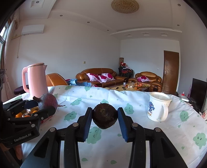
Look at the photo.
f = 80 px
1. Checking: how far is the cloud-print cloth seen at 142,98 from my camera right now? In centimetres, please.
36.5 cm.
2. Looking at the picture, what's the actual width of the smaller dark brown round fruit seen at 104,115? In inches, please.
Around 1.6 in across.
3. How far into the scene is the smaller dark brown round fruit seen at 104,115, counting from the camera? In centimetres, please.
About 11.0 cm from the camera.
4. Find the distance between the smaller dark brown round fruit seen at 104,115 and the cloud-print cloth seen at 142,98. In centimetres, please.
Best guess: 31.8 cm.
